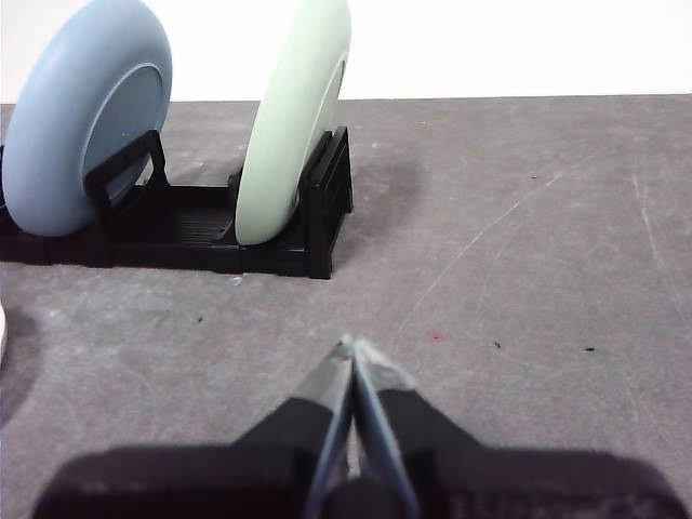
1. What's the spatial distance between pixel x=599, y=195 and pixel x=163, y=283? Report lengths in millimeters. No need to be exact.
About 383 millimeters.
2. Say how far pixel x=487, y=427 is from pixel x=359, y=435. Report lengths in millimeters. No need to be exact.
About 159 millimeters.
3. Quick one: how much further out is pixel x=38, y=291 than pixel x=487, y=427? Report lengths in millimeters. No need to be exact.
About 119 millimeters.
4. Which of pixel x=434, y=354 and pixel x=599, y=195 is at the greater distance from the camera?
Pixel x=599, y=195.
5. Under 500 millimeters from the camera, pixel x=226, y=331?
Yep.
